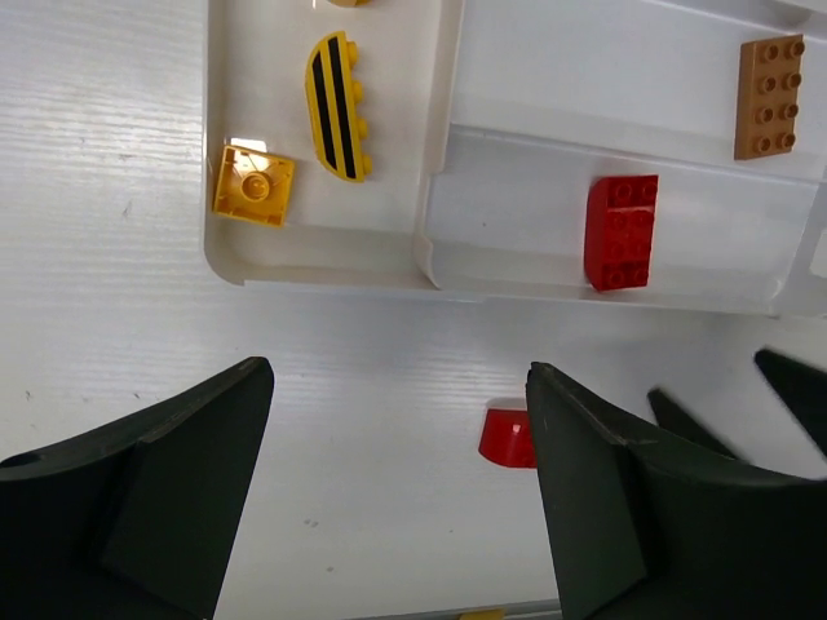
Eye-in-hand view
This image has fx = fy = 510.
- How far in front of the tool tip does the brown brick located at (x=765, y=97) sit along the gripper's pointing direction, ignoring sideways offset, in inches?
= 7.8
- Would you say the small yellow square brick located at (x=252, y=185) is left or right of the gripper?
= left
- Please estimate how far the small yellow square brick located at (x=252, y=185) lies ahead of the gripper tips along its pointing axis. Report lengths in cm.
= 11.4
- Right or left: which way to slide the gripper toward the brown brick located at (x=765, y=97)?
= right
